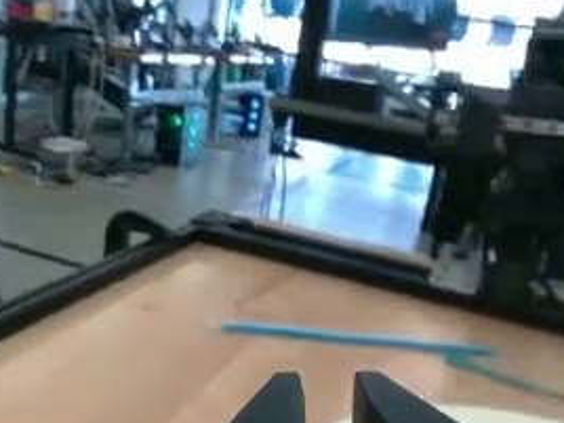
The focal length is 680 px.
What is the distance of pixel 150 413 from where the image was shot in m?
0.44

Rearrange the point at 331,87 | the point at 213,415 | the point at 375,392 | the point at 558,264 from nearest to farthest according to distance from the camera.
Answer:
the point at 375,392, the point at 213,415, the point at 558,264, the point at 331,87

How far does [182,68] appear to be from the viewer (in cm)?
538.4

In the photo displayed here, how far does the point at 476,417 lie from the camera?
507mm

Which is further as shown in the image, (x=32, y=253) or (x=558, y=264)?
(x=32, y=253)

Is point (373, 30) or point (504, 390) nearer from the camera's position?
point (504, 390)

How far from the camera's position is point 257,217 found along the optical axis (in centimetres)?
90.9

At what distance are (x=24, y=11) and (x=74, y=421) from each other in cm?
459.6

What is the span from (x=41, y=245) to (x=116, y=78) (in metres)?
2.10

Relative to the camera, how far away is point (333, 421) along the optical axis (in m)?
0.47

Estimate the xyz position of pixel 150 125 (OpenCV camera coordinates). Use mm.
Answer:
(-1022, -655, 5324)

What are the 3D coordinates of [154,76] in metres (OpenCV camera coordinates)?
(-0.976, -1.013, 5.281)

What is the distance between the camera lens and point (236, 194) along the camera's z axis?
4751mm

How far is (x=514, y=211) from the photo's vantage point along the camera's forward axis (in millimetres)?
714

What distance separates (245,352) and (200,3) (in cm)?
512.3

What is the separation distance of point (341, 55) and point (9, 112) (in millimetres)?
4031

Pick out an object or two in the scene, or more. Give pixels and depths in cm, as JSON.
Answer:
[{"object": "blue utensil", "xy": [350, 335], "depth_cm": 61.1}]

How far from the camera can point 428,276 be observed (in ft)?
2.58
